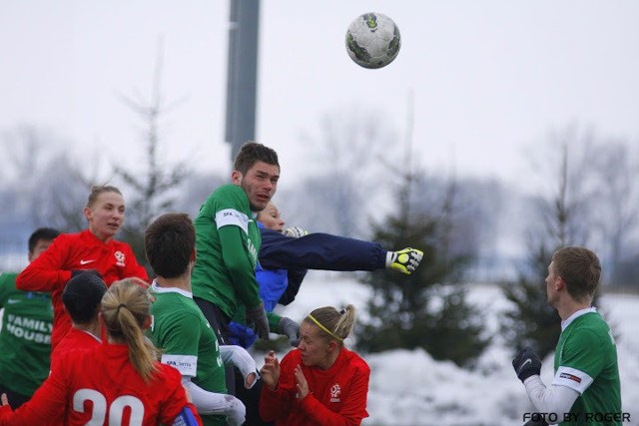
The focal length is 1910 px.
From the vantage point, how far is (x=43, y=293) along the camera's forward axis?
1762 centimetres

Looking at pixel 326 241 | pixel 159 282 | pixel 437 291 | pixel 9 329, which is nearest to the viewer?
pixel 159 282

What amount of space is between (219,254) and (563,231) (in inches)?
897

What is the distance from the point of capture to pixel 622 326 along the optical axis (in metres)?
50.6

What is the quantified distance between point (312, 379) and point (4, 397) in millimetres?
3057

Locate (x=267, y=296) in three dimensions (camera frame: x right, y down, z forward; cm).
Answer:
(-38, 60, 1373)

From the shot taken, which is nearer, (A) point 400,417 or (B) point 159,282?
(B) point 159,282

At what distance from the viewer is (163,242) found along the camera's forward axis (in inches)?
395

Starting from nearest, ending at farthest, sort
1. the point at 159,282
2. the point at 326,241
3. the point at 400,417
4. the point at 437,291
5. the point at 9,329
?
the point at 159,282
the point at 326,241
the point at 9,329
the point at 400,417
the point at 437,291

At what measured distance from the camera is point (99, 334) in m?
9.75

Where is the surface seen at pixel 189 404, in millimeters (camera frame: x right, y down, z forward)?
(-607, 894, 8906)

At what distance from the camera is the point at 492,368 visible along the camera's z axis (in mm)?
32625

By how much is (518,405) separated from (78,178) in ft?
31.4

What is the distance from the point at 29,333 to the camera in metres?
17.4

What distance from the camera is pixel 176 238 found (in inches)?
395

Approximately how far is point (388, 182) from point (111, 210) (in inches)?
896

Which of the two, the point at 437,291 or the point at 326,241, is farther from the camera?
the point at 437,291

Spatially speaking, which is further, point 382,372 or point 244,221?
point 382,372

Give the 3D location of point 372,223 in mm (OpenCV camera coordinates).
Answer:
(909, 187, 32500)

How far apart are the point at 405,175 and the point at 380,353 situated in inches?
214

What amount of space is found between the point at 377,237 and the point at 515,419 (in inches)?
291

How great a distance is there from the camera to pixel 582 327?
10844 millimetres

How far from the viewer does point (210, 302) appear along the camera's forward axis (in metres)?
11.8
